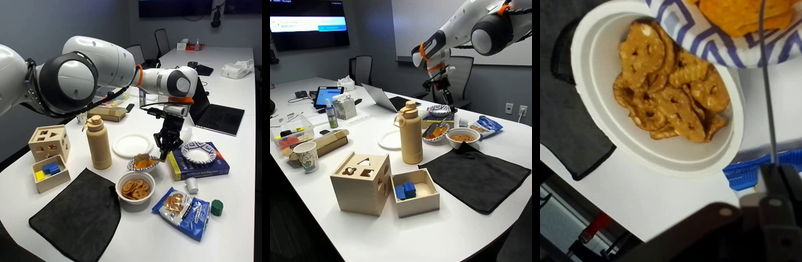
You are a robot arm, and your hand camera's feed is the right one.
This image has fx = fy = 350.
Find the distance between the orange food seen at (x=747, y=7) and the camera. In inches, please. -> around 7.5 in
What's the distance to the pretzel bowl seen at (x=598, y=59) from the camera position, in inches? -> around 12.4 in
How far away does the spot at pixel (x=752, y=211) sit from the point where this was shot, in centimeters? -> around 12.7 cm
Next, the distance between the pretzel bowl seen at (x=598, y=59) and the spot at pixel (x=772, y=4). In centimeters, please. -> around 17.2 cm
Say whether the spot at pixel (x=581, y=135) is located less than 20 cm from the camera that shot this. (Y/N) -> N
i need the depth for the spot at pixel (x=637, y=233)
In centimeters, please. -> around 55.5 cm
